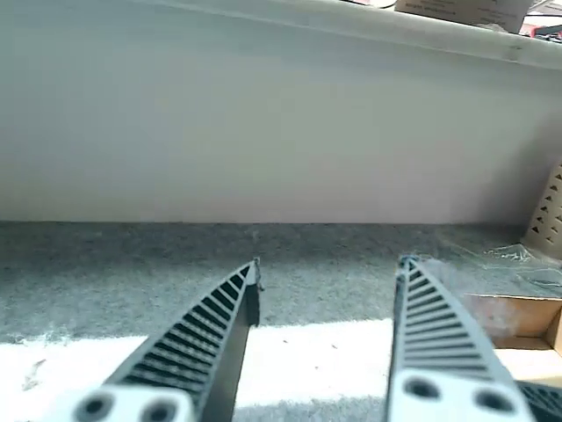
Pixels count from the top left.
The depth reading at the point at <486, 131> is 54.4 cm.
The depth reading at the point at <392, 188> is 55.0 cm.
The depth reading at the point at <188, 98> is 42.5 cm.
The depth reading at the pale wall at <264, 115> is 45.5 cm.
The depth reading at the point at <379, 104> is 48.5 cm.
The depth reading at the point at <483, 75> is 50.1 cm.
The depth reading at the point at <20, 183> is 42.5 cm.
